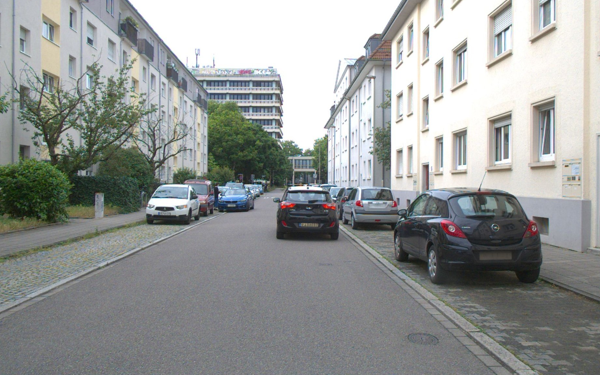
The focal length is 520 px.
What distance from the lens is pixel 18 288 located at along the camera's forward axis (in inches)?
325

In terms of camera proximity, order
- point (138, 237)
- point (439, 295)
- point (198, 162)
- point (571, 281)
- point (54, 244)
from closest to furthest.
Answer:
point (439, 295), point (571, 281), point (54, 244), point (138, 237), point (198, 162)

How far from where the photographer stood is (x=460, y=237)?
7.93 m

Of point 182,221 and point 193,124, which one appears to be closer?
point 182,221

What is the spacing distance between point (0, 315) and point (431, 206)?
6446mm

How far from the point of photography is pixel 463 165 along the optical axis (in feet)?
65.1

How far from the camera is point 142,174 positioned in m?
35.3

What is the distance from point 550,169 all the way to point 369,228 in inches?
319

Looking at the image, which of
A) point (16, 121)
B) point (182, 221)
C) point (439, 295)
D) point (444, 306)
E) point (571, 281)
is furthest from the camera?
point (16, 121)

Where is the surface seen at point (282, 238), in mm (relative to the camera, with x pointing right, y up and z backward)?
(-488, -1344, -14649)

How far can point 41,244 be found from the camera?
520 inches

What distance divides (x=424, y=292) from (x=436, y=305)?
80 cm

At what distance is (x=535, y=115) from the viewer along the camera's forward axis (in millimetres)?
13321

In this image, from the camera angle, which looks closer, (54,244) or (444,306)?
(444,306)

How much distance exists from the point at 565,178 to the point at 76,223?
16153mm

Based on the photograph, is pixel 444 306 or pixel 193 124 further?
pixel 193 124

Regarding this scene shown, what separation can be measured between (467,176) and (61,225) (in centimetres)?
1428

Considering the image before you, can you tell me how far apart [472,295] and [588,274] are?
2478mm

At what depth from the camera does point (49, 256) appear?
38.7 ft

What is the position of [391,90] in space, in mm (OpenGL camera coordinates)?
(5682, 5717, -32375)

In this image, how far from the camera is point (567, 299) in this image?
7219 millimetres

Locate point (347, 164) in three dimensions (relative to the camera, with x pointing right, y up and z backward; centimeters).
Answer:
(497, 226, -5434)

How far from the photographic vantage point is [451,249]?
7953mm
